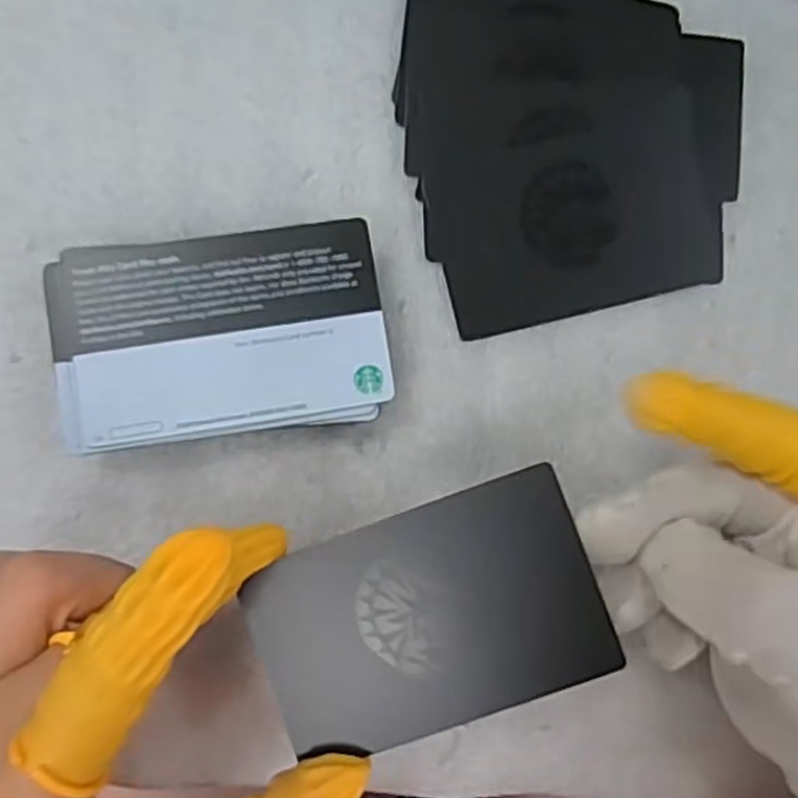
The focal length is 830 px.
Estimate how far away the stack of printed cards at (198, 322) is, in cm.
24.1
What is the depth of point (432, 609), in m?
0.206
